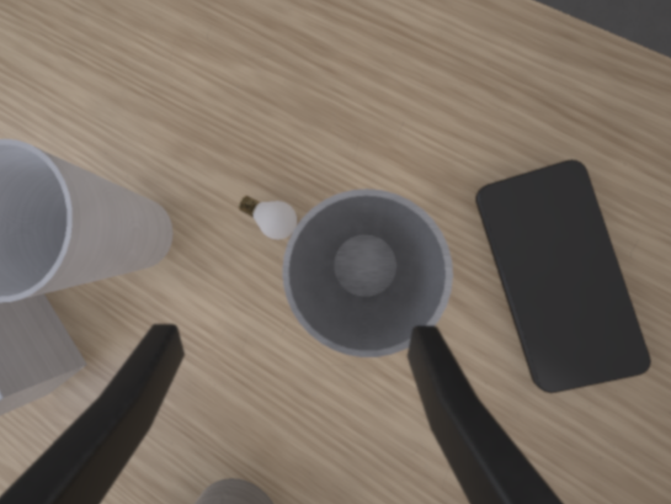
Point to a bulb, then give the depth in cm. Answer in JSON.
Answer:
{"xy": [270, 216], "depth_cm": 23.2}

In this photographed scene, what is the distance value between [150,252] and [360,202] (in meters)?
0.18

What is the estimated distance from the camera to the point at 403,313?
0.584 feet

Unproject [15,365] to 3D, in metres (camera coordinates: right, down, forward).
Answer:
(-0.237, 0.083, 0.225)

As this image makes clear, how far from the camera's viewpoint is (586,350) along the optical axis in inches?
9.17

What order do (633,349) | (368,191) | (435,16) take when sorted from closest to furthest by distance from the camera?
(368,191) < (633,349) < (435,16)

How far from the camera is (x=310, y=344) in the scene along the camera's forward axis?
258 mm

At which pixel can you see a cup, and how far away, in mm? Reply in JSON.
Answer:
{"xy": [367, 272], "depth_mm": 250}

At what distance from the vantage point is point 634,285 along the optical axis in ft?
0.78

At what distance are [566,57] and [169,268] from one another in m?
0.35

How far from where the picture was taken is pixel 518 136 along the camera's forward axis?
0.806 ft

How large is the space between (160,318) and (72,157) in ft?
0.55

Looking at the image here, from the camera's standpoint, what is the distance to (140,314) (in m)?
0.27

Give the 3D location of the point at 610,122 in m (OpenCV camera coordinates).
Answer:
(0.192, -0.091, 0.241)

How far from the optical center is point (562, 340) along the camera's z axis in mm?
234

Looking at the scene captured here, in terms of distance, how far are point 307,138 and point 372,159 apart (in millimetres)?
55

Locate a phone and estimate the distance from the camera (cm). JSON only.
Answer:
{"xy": [562, 279], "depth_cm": 23.5}

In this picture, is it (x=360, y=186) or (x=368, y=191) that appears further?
(x=360, y=186)

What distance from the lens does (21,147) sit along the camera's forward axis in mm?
162
